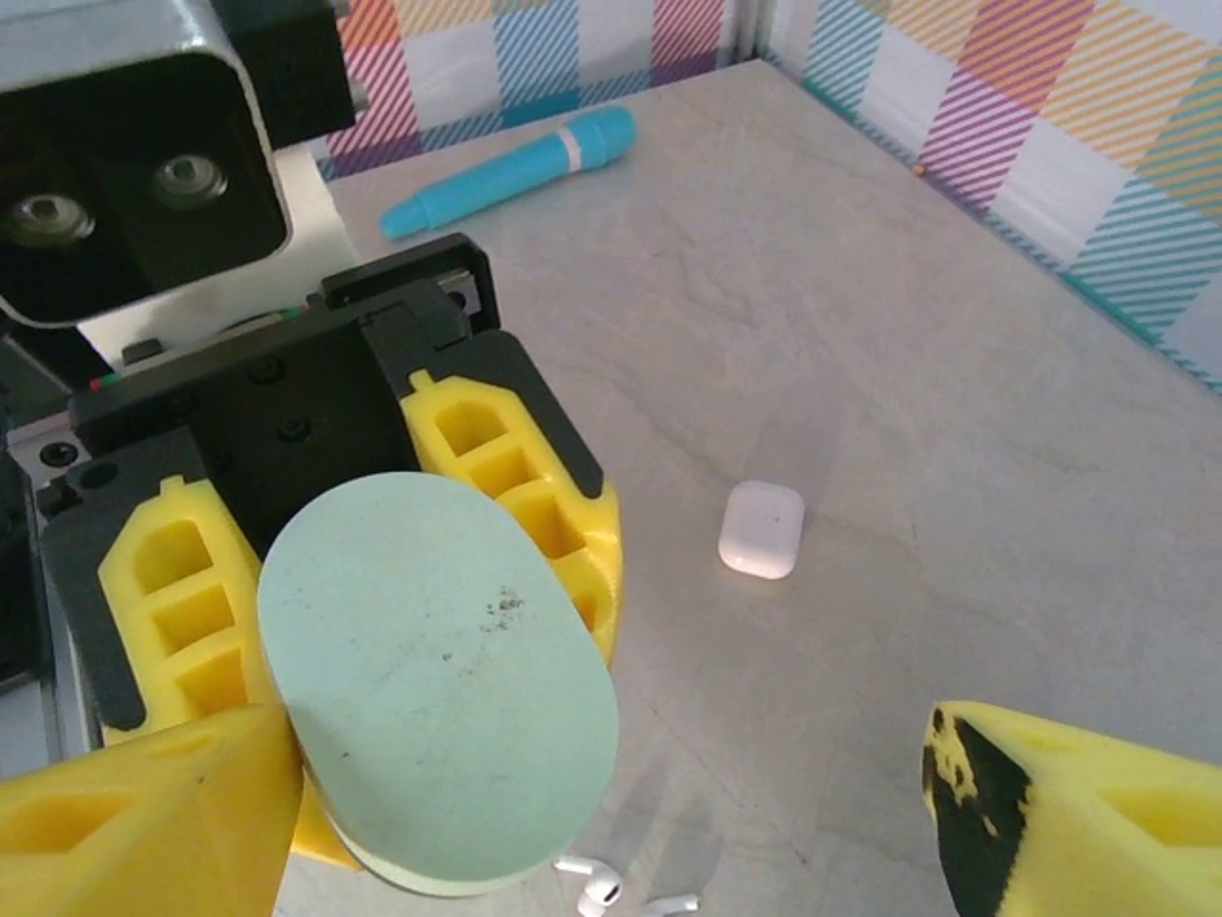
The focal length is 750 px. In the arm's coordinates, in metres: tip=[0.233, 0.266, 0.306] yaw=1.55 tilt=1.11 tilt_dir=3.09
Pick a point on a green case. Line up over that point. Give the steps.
Green case: pixel (434, 698)
Spot straight below the gripper: (614, 744)
Offset right in the picture: about -0.022 m
Offset up in the picture: about 0.004 m
Picture right, in the arm's axes = (cos(yaw), sin(yaw)) = (cos(1.55), sin(1.55)) = (0.021, 1.000)
Picture up, in the arm's axes = (-sin(yaw), cos(yaw)) = (-1.000, 0.021)
Move = offset right * picture right + offset up * picture up = -0.022 * (0.021, 1.000) + 0.004 * (-1.000, 0.021) = (-0.004, -0.022) m
New position = tip + move = (0.233, 0.266) + (-0.004, -0.022) = (0.229, 0.244) m
Length of the move = sqrt((-0.004)^2 + (-0.022)^2) = 0.022 m
Lined up already (within 0.02 m)? 0.022 >= 0.02, so no
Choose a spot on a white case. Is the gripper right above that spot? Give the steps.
White case: pixel (758, 528)
Spot straight below the gripper: (614, 744)
Offset right in the picture: about 0.100 m
Offset up in the picture: about 0.200 m
Picture right, in the arm's axes = (cos(yaw), sin(yaw)) = (cos(1.55), sin(1.55)) = (0.021, 1.000)
Picture up, in the arm's axes = (-sin(yaw), cos(yaw)) = (-1.000, 0.021)
Move = offset right * picture right + offset up * picture up = 0.100 * (0.021, 1.000) + 0.200 * (-1.000, 0.021) = (-0.198, 0.104) m
New position = tip + move = (0.233, 0.266) + (-0.198, 0.104) = (0.035, 0.370) m
Length of the move = sqrt((-0.198)^2 + 0.104^2) = 0.224 m
Lined up (within 0.02 m)? 0.224 >= 0.02, so no
